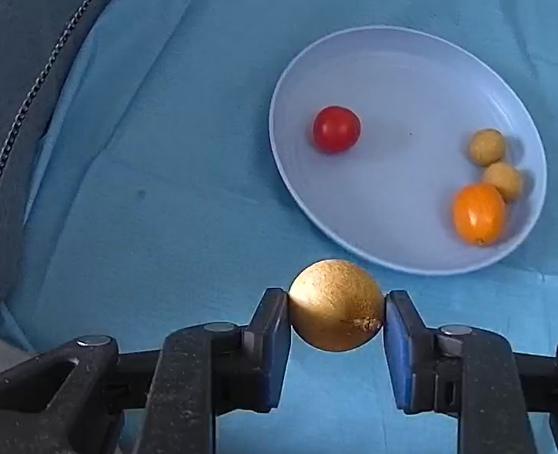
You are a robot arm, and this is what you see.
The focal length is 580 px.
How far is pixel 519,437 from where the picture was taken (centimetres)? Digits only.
6.8
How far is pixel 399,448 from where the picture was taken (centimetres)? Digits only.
29.5
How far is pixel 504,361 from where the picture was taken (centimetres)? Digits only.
9.1
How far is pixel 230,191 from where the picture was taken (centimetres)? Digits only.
34.9
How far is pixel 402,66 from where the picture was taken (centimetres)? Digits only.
39.7
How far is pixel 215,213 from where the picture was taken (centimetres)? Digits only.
34.1
